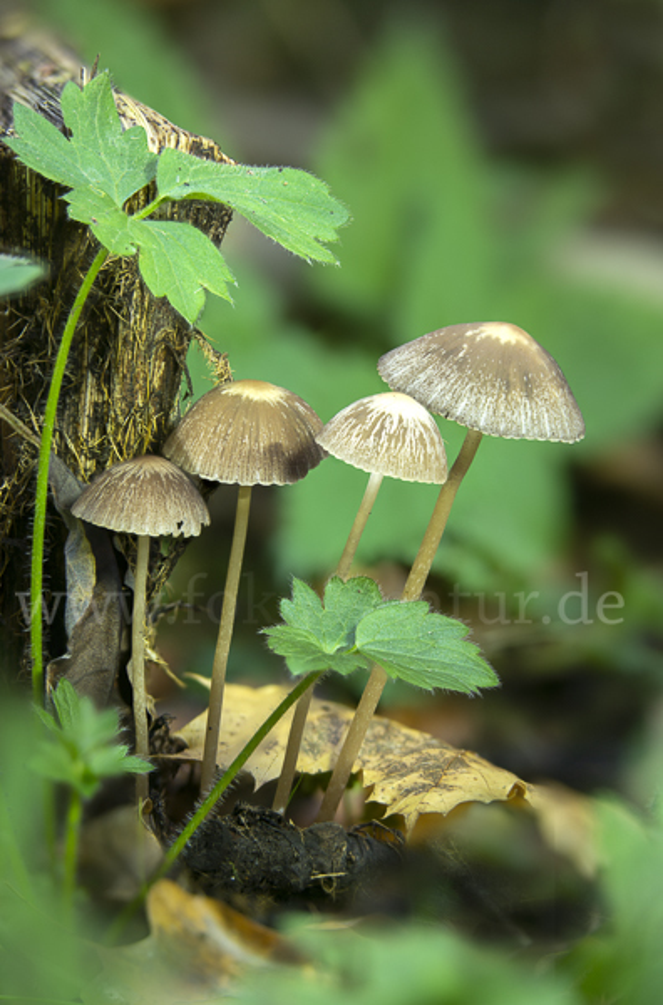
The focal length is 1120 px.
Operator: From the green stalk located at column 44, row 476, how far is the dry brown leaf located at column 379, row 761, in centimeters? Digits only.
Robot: 10.1
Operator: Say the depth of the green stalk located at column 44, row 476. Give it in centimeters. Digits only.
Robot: 17.5
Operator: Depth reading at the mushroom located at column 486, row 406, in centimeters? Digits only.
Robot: 17.9
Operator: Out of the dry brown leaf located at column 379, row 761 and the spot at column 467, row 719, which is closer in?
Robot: dry brown leaf located at column 379, row 761
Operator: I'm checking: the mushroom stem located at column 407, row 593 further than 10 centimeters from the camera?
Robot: Yes
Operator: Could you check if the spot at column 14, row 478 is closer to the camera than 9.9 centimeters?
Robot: No
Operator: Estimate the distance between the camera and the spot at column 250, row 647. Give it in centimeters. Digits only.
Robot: 31.1
